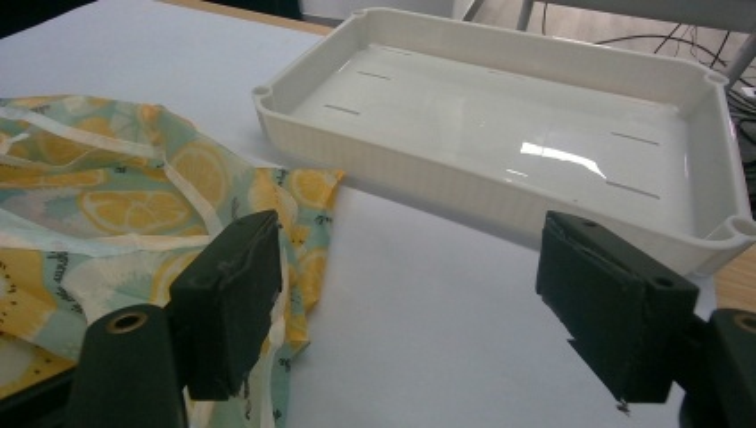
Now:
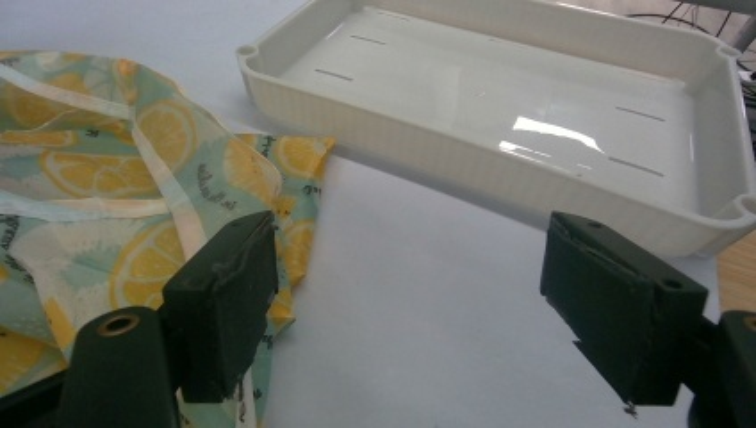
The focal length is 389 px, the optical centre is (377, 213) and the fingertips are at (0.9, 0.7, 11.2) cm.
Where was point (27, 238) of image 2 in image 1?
[75, 272]
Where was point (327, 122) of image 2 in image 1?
[336, 155]
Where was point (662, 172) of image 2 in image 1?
[658, 194]
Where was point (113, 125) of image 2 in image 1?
[134, 160]
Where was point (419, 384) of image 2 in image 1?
[430, 403]
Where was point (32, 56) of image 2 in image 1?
[60, 101]
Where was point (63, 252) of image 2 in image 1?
[106, 283]
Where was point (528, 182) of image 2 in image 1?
[528, 208]
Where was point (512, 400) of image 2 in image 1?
[520, 417]
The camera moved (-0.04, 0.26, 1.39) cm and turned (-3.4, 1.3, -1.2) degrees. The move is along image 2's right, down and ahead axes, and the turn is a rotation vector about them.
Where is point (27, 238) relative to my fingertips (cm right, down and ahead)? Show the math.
Same point in image 1: (75, 272)
Lens distortion: small
With the camera's turn undone = (75, 272) rotated by (3.4, -1.3, 1.2) degrees = (62, 243)
Shift in x = 62 - 27 = 35 px
Pixels from centre = 62 - 377 = -315 px
Depth = (focal length * move right - pixels from centre * move ahead) / shift = (389 * (-0.04) - (-315) * 1.39) / 35 = (-15.56 - (-437.85)) / 35 = 422.29 / 35 = 12.1 cm
Right of the camera = (x - centre x) * depth / focal length = (27 - 377) * 12.1 / 389 = -10.9 cm
Down from the camera = (y - centre y) * depth / focal length = (238 - 213) * 12.1 / 389 = 0.8 cm
From the fingertips = (right, down, depth) - fingertips = (-10.9, 0.8, 12.1) - (0.9, 0.7, 11.2) = (-11.8, 0.1, 0.9) cm
Would closing now pinch that exact spot? no
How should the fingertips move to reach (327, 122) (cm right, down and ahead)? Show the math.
Same point in image 1: (336, 155)
Lens distortion: small
With the camera's turn undone = (336, 155) rotated by (3.4, -1.3, 1.2) degrees = (328, 130)
Shift in y = 130 - 122 = 8 px, too small to triangulate
Depth by eye: about 25.5 cm
Right of the camera = (x - centre x) * depth / focal length = (327 - 377) * 25.5 / 389 = -3.3 cm
Down from the camera = (y - centre y) * depth / focal length = (122 - 213) * 25.5 / 389 = -6.0 cm
From the fingertips = (right, down, depth) - fingertips = (-3.3, -6.0, 25.5) - (0.9, 0.7, 11.2) = (-4.2, -6.7, 14.3) cm
Would closing now pinch that exact spot? no
